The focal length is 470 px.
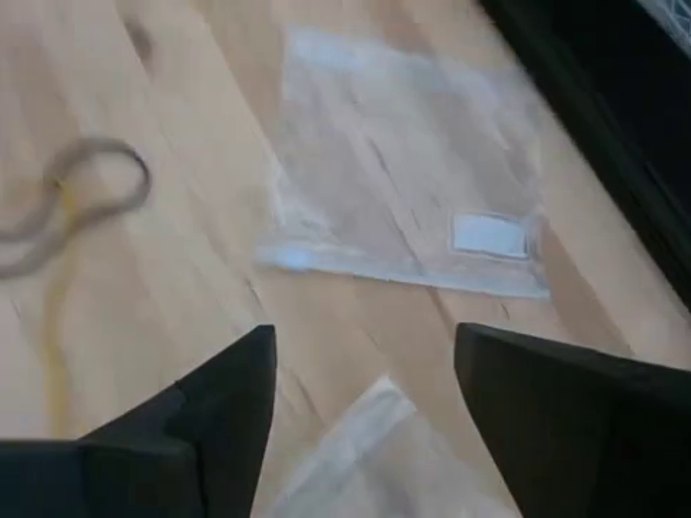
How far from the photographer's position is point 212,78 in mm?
263

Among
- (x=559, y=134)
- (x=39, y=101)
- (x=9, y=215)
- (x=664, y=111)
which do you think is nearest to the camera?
(x=9, y=215)

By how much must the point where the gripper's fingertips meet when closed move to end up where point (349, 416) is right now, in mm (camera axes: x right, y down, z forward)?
(-3, 55, 109)

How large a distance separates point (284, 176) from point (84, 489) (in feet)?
0.737

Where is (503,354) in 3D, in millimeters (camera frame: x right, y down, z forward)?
(30, 18, 89)

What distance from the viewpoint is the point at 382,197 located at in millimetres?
263

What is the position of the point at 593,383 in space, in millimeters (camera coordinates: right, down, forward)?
(36, 18, 69)

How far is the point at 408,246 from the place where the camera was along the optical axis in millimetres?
256

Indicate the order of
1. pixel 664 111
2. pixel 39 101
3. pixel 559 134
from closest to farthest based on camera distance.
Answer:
1. pixel 39 101
2. pixel 559 134
3. pixel 664 111

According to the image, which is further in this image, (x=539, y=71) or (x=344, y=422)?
(x=539, y=71)

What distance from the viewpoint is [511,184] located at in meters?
0.287

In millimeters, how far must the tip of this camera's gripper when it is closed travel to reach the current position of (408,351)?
133

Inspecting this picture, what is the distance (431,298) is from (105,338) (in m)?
0.161

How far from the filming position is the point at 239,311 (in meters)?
0.223

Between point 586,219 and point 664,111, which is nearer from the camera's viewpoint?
point 586,219

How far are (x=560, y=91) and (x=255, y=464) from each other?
0.307 meters

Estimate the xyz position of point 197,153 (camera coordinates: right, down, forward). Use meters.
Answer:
(-0.079, -0.057, 0.246)

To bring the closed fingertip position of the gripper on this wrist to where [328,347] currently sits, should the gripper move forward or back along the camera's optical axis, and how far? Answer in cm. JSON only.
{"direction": "forward", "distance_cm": 11.8}

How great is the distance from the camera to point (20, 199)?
8.50 inches

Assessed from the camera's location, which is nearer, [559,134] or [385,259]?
[385,259]

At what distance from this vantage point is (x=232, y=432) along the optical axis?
74 mm

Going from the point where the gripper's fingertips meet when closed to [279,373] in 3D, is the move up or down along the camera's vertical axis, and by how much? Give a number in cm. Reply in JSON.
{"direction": "down", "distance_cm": 3.5}

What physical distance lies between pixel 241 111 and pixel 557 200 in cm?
19.7

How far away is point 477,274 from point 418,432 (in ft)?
0.300

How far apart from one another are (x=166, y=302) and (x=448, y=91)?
0.214 m

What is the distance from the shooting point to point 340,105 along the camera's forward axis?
277 millimetres

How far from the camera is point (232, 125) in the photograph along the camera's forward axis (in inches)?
10.08
